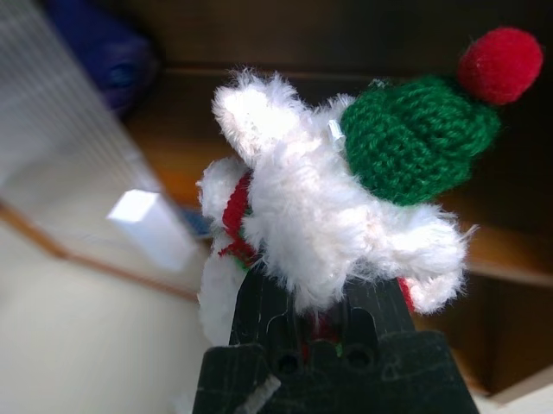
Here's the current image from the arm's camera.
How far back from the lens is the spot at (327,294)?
~71 mm
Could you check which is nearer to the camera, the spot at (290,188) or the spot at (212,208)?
the spot at (290,188)
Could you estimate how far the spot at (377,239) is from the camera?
~72 mm
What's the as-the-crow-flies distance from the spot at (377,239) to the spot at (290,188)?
~21 mm
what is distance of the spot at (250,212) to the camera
~84 mm
